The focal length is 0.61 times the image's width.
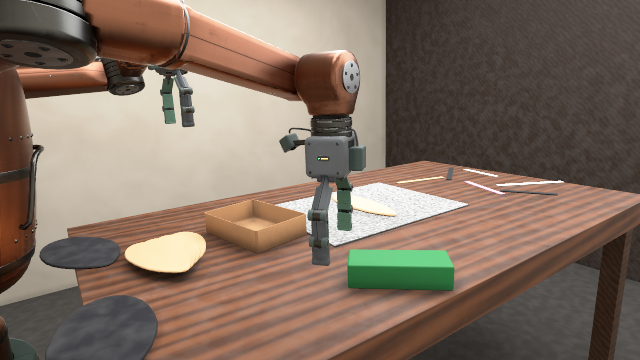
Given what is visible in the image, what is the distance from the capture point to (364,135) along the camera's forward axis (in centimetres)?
361.3

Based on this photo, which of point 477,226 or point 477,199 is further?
point 477,199

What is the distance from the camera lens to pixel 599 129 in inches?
90.68

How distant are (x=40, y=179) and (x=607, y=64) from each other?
10.804 ft

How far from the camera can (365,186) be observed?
60.57 inches

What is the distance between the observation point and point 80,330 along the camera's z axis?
0.646 m

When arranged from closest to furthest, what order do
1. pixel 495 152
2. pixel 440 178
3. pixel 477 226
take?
pixel 477 226 → pixel 440 178 → pixel 495 152

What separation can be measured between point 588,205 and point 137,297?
1.283 meters

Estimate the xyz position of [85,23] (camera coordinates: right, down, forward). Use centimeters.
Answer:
(-21.0, -14.0, 35.3)

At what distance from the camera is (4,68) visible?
41.7cm

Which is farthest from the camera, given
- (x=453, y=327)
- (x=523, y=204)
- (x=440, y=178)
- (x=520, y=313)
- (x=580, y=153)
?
(x=580, y=153)

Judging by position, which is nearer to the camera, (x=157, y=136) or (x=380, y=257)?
(x=380, y=257)

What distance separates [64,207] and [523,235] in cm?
245.0

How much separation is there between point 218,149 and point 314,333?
2373mm

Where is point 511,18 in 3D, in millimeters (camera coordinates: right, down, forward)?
(1274, -1075, 2620)

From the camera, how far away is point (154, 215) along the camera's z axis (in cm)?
128.3

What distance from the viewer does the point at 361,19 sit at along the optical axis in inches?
133.10

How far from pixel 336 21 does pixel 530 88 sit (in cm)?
157.3

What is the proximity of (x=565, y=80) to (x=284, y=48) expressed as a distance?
1914mm

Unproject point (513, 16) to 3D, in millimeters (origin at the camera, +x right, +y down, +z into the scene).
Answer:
(1281, -1083, 2607)

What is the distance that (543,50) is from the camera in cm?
248.8

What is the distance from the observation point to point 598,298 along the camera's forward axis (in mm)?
1398

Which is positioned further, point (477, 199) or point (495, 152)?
point (495, 152)
